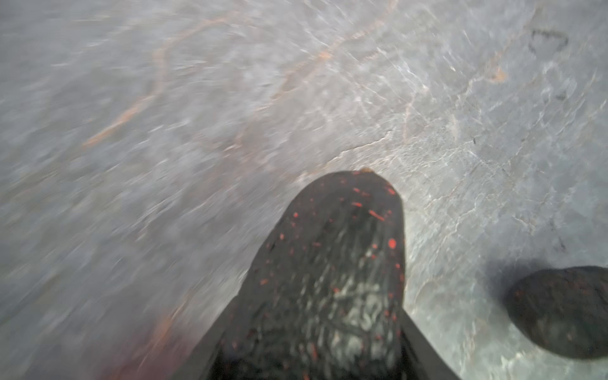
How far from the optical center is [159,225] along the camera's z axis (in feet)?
0.60

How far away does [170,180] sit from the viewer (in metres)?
0.19

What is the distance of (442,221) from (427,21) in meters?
0.20

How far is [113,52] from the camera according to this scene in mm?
212

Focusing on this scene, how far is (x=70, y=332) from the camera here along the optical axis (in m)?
0.17

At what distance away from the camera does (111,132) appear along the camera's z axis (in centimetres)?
19.7

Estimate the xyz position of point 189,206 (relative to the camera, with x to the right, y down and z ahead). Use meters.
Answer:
(-0.102, 0.016, 0.186)

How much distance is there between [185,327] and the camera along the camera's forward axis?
6.65 inches

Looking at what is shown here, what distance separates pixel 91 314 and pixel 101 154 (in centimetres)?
12.6

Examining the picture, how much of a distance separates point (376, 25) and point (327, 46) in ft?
0.19

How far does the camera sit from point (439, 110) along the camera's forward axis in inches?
8.32

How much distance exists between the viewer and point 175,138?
19.7 centimetres

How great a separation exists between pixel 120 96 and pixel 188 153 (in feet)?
0.29

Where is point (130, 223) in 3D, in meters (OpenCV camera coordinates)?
(-0.151, 0.029, 0.182)

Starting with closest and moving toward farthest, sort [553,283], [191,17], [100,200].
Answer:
[553,283] < [100,200] < [191,17]

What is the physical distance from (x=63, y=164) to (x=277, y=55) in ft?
0.71

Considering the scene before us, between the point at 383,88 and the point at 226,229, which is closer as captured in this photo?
the point at 226,229

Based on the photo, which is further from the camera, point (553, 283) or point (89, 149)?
point (89, 149)

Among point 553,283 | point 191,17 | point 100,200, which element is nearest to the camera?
point 553,283

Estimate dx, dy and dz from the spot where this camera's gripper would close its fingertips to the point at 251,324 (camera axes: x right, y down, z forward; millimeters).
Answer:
(-14, -18, -39)

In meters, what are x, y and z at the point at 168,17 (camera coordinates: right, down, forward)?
(-0.144, -0.165, 0.222)

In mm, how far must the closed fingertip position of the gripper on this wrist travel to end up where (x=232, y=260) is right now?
105

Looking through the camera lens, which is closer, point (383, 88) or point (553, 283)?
point (553, 283)

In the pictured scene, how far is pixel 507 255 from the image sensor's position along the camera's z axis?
0.615 ft

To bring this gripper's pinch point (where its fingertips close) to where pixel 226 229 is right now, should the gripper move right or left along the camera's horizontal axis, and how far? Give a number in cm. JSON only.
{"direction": "left", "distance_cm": 6.9}

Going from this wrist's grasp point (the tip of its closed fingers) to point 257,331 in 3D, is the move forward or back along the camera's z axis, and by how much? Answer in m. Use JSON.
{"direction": "back", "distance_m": 0.040}

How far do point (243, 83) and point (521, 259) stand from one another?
11.61 inches
